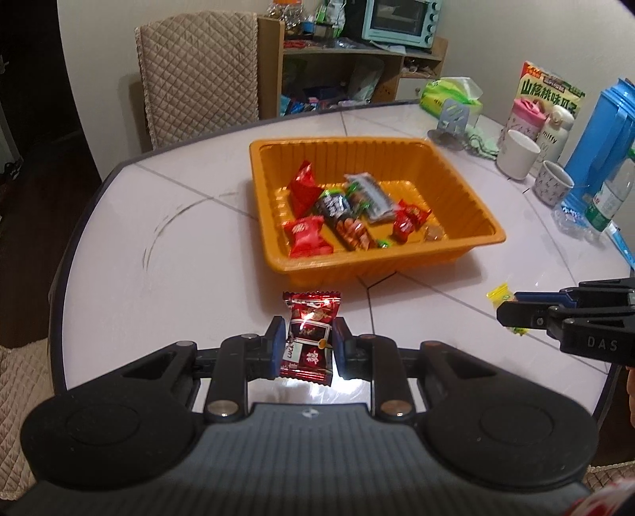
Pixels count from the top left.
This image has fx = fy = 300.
Q1. how far between the surface at x=470, y=157 and the surface at x=244, y=60
(Unit: cm)
A1. 85 cm.

Q2. how far between the surface at x=103, y=254 and the surface at x=284, y=218
(Unit: cm)
A2. 25 cm.

Q3. how far between the surface at x=389, y=54 and the surface at x=245, y=174
(Unit: cm)
A3. 100 cm.

Q4. How far from the camera would you say the surface at x=284, y=218 is (cm)?
A4. 37 cm.

Q5. Distance of the surface at x=245, y=174 from camera < 20 cm? Reply YES or NO.
A5. NO.

Q6. Less than 66 cm from the camera: is that where the surface at x=103, y=254 is? Reply YES or NO.
A6. YES.

Q7. How far away from the viewer does the surface at x=244, y=60 sit (cm)?
A7. 91 cm.

